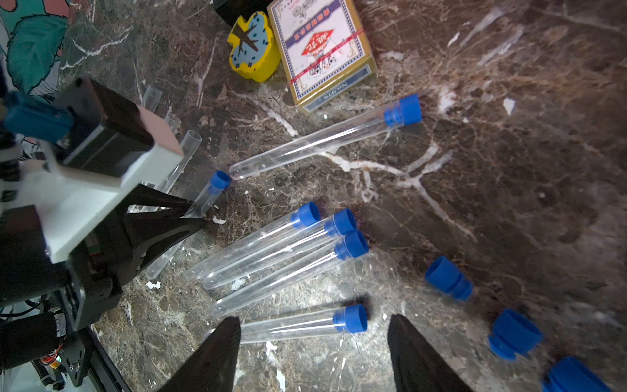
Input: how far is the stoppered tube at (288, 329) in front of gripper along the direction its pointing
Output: Approximately 5.3 centimeters
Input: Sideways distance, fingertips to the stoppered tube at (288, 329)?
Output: 1.9 centimeters left
